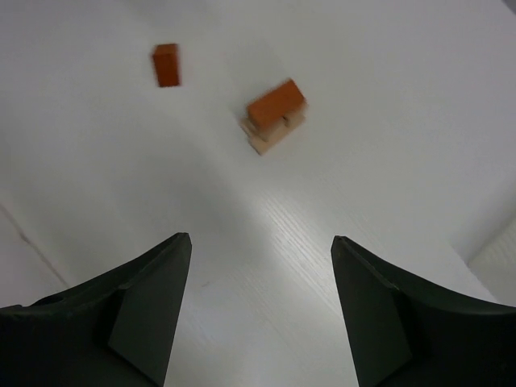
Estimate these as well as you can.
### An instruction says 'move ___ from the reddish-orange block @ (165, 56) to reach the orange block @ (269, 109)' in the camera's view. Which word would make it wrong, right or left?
Left.

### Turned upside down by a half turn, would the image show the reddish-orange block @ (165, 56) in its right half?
Yes.

